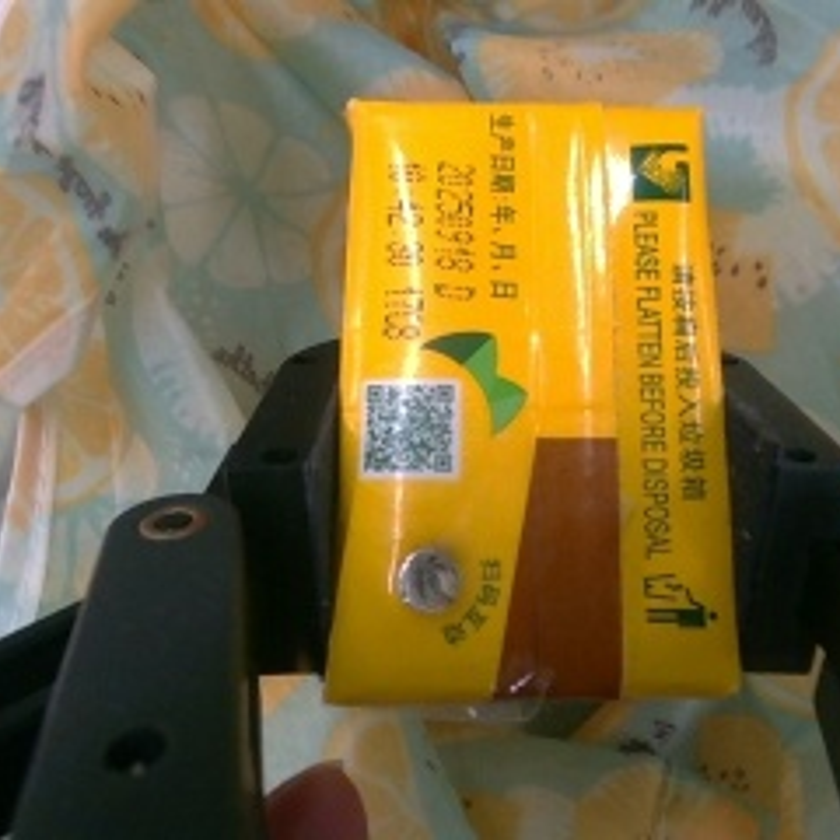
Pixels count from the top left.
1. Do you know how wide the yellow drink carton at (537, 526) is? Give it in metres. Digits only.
0.044
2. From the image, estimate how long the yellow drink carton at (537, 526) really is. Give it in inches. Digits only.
2.7
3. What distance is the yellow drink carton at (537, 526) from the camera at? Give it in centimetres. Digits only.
8.4
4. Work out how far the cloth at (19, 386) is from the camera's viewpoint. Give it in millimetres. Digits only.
130
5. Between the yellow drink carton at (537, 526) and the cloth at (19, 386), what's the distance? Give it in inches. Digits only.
3.9
